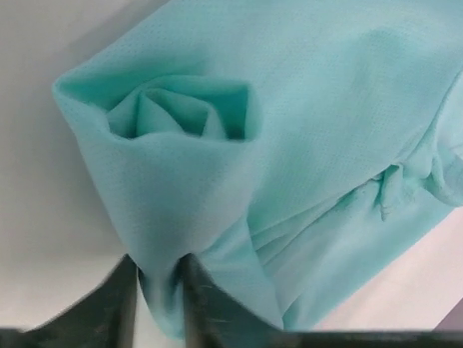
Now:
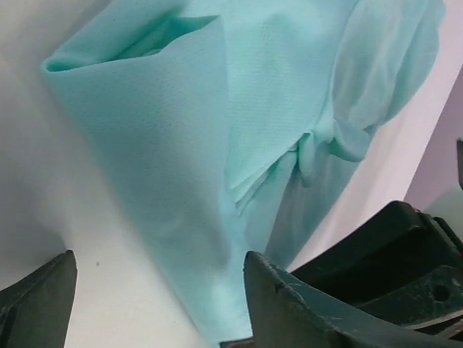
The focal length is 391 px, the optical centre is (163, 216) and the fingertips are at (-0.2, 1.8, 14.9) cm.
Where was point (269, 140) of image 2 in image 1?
[345, 169]
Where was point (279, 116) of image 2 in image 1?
[363, 143]
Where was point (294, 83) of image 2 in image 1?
[390, 107]
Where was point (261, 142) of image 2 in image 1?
[334, 171]
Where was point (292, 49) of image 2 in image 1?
[396, 66]
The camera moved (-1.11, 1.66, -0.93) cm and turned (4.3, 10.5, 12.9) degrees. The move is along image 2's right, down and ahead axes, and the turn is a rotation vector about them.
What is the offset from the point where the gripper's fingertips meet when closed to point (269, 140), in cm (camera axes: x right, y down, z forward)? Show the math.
In image 1: (345, 169)
Lens distortion: small
Corrected for the turn = (345, 169) rotated by (-4.3, -10.5, -12.9) degrees = (253, 171)
Shift in y = 171 - 140 = 31 px
Pixels from centre = 171 - 216 = -45 px
Depth = (focal length × move down - pixels from centre × move ahead) / shift = (391 × 1.66 - (-45) × (-0.93)) / 31 = (649.06 - 41.85) / 31 = 607.21 / 31 = 19.6 cm
Right of the camera = (x - centre x) × depth / focal length = (269 - 163) × 19.6 / 391 = 5.3 cm
Down from the camera = (y - centre y) × depth / focal length = (140 - 216) × 19.6 / 391 = -3.8 cm
From the fingertips = (right, down, depth) - fingertips = (5.3, -3.8, 19.6) - (-0.2, 1.8, 14.9) = (5.5, -5.6, 4.7) cm
Would closing now pinch that exact spot? no
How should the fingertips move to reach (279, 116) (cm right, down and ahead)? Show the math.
In image 1: (363, 143)
Lens distortion: small
Corrected for the turn = (363, 143) rotated by (-4.3, -10.5, -12.9) degrees = (262, 145)
Shift in y = 145 - 116 = 29 px
Pixels from centre = 145 - 216 = -71 px
Depth = (focal length × move down - pixels from centre × move ahead) / shift = (391 × 1.66 - (-71) × (-0.93)) / 29 = (649.06 - 66.03) / 29 = 583.03 / 29 = 20.1 cm
Right of the camera = (x - centre x) × depth / focal length = (279 - 163) × 20.1 / 391 = 6.0 cm
Down from the camera = (y - centre y) × depth / focal length = (116 - 216) × 20.1 / 391 = -5.1 cm
From the fingertips = (right, down, depth) - fingertips = (6.0, -5.1, 20.1) - (-0.2, 1.8, 14.9) = (6.2, -6.9, 5.2) cm
Would closing now pinch that exact spot? no
